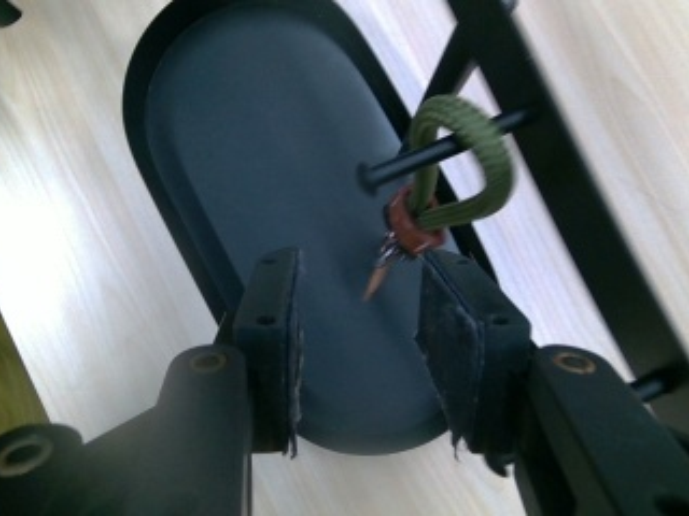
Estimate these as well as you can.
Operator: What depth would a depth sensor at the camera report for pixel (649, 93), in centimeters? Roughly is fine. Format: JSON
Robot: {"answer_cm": 30}
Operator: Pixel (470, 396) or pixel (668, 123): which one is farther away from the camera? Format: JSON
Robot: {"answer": "pixel (668, 123)"}
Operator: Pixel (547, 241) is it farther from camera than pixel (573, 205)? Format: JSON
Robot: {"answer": true}
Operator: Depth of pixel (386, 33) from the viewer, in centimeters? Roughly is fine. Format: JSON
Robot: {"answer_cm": 30}
